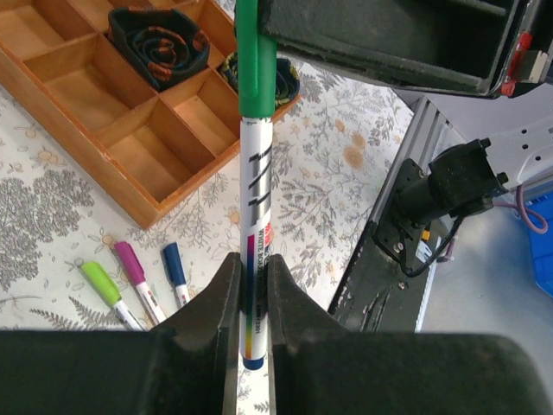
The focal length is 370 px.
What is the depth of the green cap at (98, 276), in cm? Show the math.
Physical span ~ 4.1 cm
Opposite edges: (87, 262), (117, 301)
Span in pixels = sqrt((117 - 87)**2 + (301 - 262)**2) = 49 px
Depth = focal length * physical span / span in pixels = 370 * 4.1 / 49 = 31.0 cm
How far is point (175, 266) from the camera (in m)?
0.349
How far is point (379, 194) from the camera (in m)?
0.567
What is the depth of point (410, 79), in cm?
12.0
